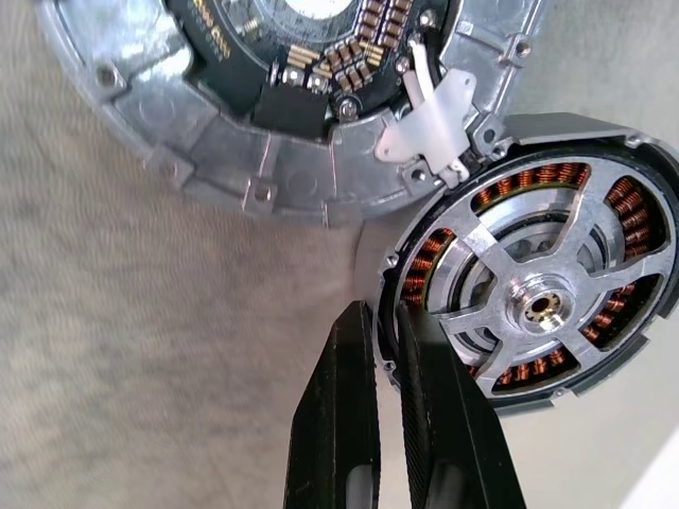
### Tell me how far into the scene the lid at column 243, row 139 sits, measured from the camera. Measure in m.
0.081 m

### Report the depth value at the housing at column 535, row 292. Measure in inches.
4.0 in

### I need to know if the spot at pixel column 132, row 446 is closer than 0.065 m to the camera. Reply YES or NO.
NO

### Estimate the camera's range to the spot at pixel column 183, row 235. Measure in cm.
10.7 cm

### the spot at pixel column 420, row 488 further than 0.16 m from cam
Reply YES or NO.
NO

